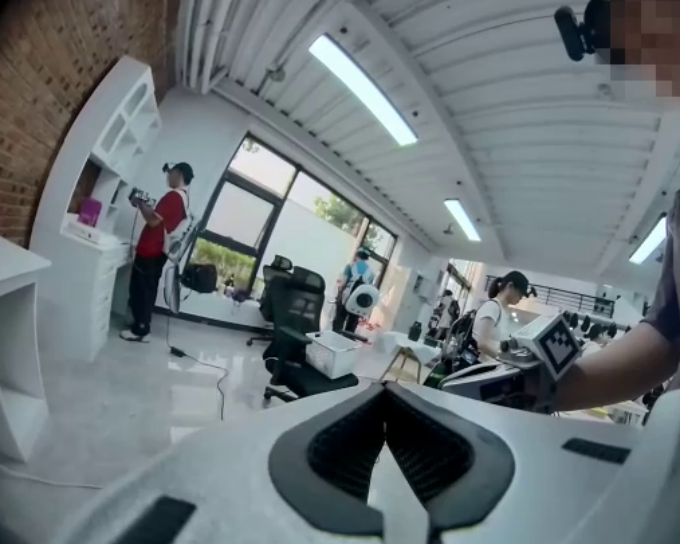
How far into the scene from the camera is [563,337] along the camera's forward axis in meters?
0.150

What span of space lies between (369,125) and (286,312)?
235.6 centimetres

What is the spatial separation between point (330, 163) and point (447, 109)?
1.961 m

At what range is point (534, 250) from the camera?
9.448 feet

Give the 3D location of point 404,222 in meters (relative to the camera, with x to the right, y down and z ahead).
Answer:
(1.366, -1.094, 4.193)

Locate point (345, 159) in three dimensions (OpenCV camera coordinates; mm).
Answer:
(41, -1855, 3156)

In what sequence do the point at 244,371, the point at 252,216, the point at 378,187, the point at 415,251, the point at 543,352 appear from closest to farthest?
1. the point at 543,352
2. the point at 244,371
3. the point at 252,216
4. the point at 378,187
5. the point at 415,251

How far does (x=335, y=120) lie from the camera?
235.5 centimetres

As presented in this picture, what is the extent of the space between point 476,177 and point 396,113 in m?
1.343

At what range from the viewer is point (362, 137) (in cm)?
249.8

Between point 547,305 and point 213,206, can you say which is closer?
point 213,206

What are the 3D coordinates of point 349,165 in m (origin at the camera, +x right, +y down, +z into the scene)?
(0.115, -1.802, 3.278)

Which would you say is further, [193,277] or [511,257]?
[511,257]

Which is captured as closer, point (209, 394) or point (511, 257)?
point (209, 394)

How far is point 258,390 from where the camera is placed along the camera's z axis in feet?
5.129

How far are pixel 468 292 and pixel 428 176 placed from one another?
2.808m

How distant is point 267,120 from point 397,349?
3427 millimetres

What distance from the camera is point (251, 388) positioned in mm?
1546

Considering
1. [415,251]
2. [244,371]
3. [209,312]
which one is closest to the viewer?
[244,371]

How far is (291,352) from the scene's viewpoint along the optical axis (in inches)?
57.13

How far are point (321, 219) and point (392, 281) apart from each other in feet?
6.576

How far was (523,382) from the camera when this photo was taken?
15.5 centimetres

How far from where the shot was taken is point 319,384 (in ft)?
3.673
